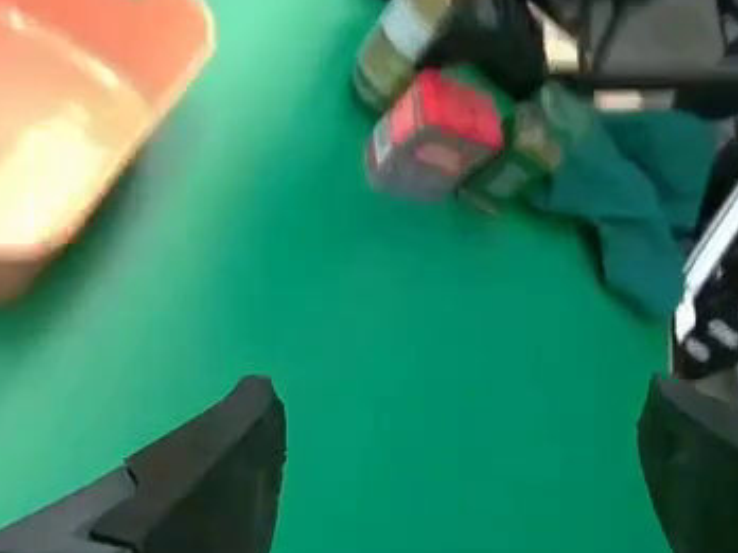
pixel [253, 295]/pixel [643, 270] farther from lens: Pixel [643, 270].
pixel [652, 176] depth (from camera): 656 mm.
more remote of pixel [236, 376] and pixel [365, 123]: Pixel [365, 123].
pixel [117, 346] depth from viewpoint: 350 mm.
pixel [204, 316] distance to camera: 385 mm.
